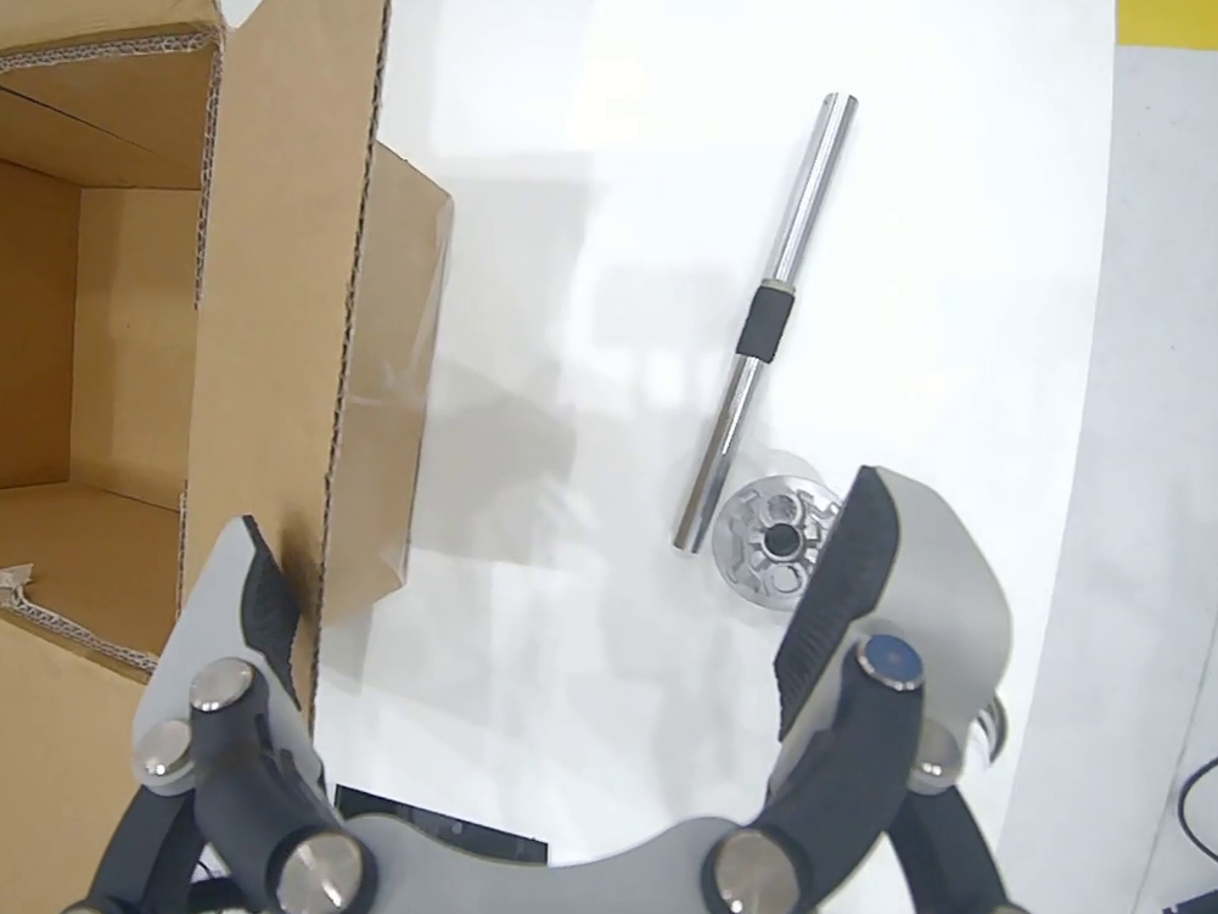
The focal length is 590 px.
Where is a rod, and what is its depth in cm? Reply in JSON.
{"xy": [778, 289], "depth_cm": 27.3}
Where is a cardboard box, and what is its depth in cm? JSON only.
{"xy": [129, 265], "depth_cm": 39.7}
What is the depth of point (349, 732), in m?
0.383
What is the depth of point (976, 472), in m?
0.277
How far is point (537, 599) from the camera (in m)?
0.341
